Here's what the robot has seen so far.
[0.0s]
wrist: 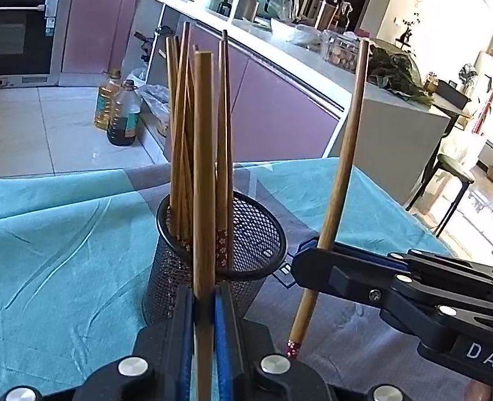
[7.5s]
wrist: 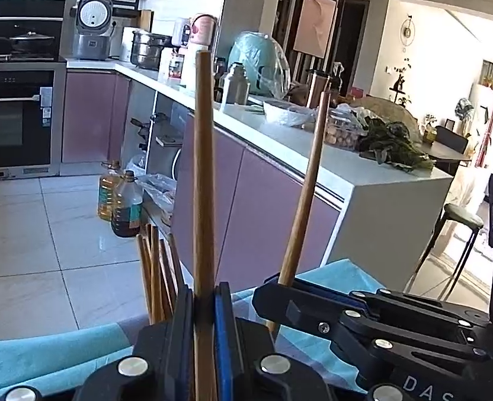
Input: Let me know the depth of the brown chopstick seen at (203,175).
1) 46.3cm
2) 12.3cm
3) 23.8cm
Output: 2)
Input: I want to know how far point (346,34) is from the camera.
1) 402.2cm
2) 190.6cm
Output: 1)
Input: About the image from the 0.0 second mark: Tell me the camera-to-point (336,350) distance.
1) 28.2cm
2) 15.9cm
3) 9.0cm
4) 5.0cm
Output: 1)
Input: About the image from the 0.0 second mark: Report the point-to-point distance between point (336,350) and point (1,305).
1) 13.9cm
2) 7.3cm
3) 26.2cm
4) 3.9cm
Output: 3)
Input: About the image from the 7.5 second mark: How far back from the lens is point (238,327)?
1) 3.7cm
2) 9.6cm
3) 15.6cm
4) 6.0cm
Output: 2)
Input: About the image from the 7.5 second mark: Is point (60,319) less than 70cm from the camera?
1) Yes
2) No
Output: 2)
